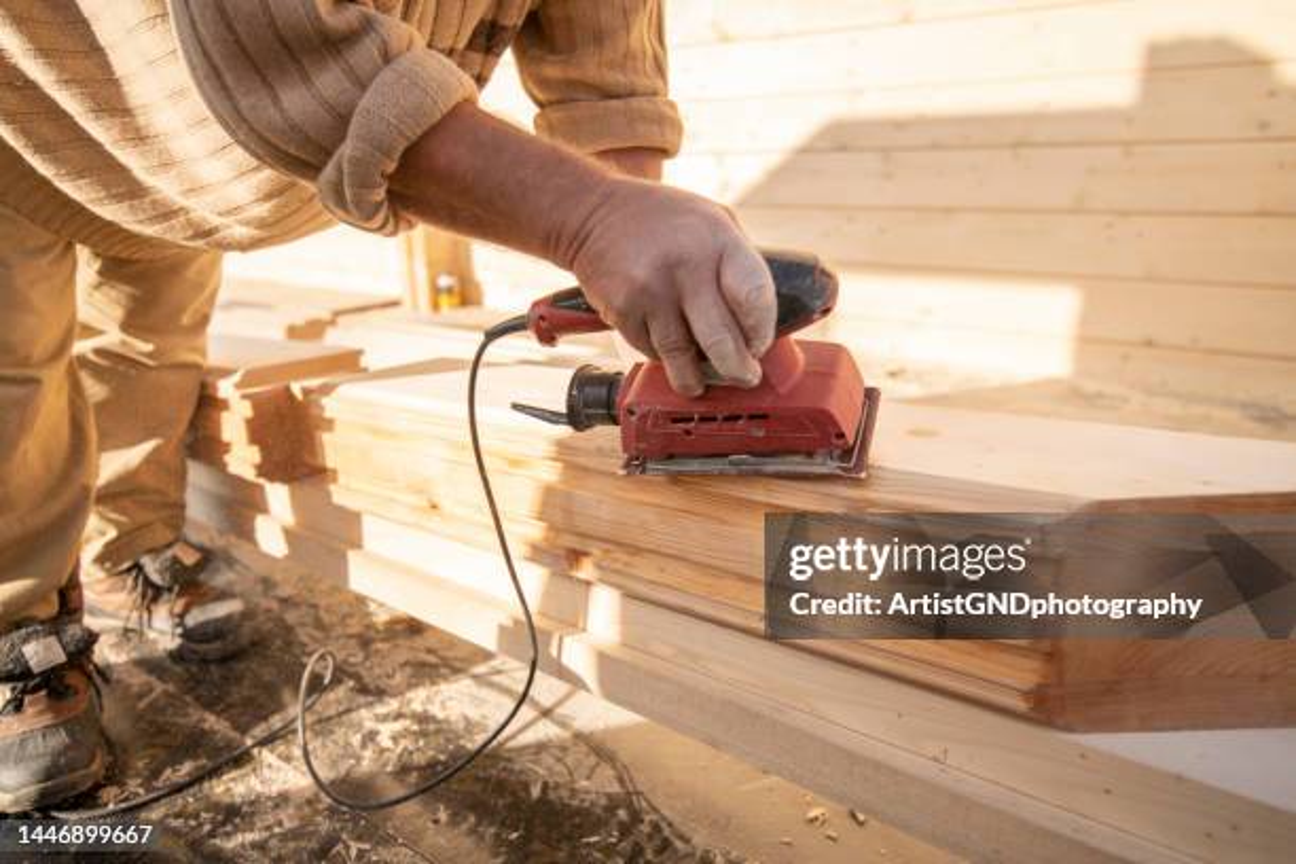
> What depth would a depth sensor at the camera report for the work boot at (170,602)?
1.66 m
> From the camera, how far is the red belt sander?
1.09 m
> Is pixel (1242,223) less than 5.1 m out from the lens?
yes
